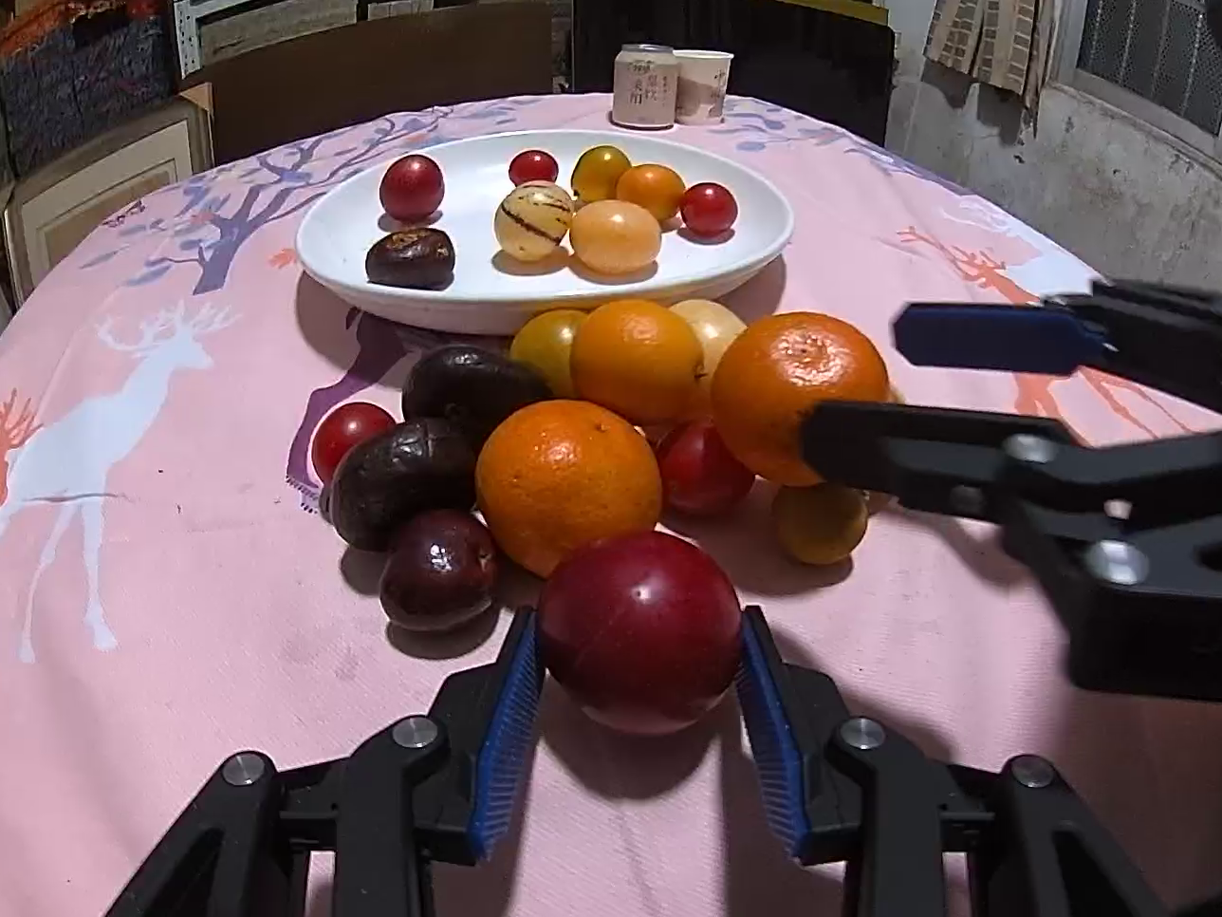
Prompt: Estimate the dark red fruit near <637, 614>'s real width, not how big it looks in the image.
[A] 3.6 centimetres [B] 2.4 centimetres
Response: A

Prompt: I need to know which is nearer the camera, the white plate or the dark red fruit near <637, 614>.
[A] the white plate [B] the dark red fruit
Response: B

